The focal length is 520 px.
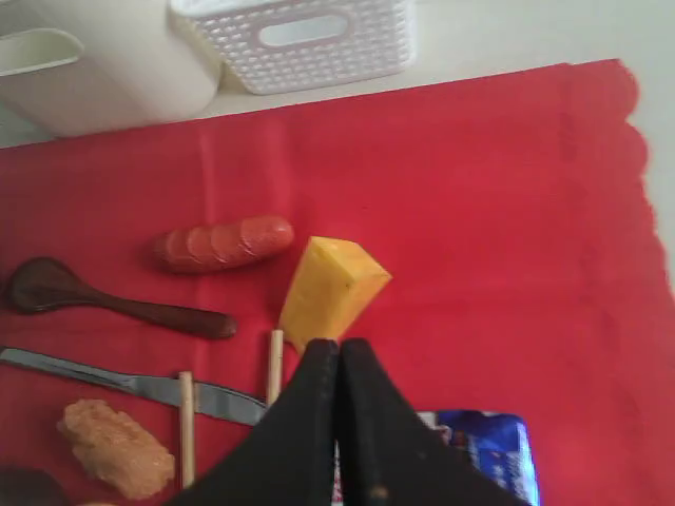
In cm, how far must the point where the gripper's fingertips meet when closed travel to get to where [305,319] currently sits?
17.1

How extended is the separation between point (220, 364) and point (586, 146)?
247 mm

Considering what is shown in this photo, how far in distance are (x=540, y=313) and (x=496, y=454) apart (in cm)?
8.8

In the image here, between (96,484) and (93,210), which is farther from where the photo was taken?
(93,210)

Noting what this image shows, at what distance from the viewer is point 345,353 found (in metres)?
0.11

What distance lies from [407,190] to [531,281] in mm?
88

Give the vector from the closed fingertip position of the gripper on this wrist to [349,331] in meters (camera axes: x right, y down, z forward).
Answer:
(0.009, 0.025, 0.177)

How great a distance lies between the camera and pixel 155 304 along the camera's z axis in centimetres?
33.0

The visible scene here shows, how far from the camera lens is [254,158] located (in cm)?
34.8

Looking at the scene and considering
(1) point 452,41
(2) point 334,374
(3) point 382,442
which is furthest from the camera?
(1) point 452,41

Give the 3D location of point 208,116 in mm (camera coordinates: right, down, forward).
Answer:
(-93, -84, 380)

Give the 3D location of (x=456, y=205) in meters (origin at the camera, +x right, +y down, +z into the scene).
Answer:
(0.071, -0.016, 0.307)

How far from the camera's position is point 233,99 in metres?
0.38

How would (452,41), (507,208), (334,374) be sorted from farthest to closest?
(452,41) → (507,208) → (334,374)

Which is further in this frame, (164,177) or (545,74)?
(164,177)

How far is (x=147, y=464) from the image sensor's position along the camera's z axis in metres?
0.28

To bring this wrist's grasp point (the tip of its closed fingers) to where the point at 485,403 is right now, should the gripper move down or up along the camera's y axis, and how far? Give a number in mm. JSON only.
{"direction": "down", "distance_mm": 55}

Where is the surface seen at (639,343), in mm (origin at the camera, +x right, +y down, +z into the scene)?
(151, 55, 261)

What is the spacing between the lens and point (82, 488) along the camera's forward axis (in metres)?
0.30

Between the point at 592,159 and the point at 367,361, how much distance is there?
24.8 cm

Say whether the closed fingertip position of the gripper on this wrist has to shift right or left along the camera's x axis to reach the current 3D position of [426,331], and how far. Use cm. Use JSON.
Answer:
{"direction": "right", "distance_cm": 5.1}

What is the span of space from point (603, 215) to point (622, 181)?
0.02 meters

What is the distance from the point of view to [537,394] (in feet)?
0.86

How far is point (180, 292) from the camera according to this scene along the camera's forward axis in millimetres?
330

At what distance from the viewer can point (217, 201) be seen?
34.7 centimetres

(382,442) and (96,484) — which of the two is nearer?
(382,442)

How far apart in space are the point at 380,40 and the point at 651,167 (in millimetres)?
172
